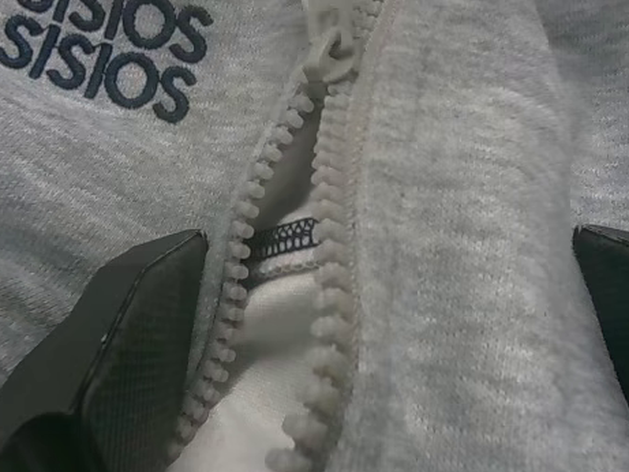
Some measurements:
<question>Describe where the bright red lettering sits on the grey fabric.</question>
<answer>The lettering is dark, not red; it's at the top left.</answer>
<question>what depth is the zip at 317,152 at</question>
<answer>3.6 inches.</answer>
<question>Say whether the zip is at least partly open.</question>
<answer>Yes, it's partly open.</answer>
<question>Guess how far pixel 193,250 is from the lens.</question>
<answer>3.6 inches.</answer>
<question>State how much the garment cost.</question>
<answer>Can't tell from the photo.</answer>
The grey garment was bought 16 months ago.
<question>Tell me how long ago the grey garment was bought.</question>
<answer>16 months ago.</answer>
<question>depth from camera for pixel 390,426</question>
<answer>2.8 inches.</answer>
